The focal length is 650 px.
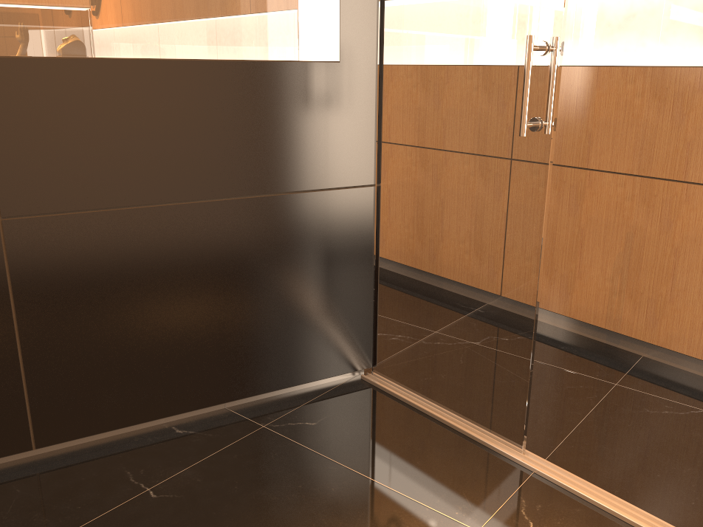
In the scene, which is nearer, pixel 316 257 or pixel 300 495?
pixel 300 495

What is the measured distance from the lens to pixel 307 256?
2806mm

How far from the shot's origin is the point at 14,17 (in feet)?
6.80

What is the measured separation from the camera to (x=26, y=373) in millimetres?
2362

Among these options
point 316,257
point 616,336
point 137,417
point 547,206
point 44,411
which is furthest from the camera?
point 616,336

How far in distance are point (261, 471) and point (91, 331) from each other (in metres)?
0.81

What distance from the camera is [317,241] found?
281 centimetres

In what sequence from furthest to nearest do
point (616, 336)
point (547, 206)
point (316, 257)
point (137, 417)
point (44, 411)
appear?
point (616, 336)
point (316, 257)
point (137, 417)
point (44, 411)
point (547, 206)

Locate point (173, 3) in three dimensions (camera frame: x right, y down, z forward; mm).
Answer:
(-622, -908, 2290)

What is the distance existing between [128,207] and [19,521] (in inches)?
43.7

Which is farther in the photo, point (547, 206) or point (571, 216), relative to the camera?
point (571, 216)

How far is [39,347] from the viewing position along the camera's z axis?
236cm

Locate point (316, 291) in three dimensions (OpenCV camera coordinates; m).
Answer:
(-0.15, 0.12, 2.87)

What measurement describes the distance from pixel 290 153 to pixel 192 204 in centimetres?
45

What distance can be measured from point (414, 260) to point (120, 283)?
1174 mm

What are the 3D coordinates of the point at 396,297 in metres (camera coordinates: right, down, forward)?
(0.20, 0.15, 2.90)

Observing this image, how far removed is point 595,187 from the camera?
338 cm

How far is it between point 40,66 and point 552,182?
2561 millimetres

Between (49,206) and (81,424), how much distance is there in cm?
85

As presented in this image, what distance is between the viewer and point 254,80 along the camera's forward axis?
8.19 feet

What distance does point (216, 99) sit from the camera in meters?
2.44

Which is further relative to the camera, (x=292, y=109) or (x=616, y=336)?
(x=616, y=336)

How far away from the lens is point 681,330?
3.17m
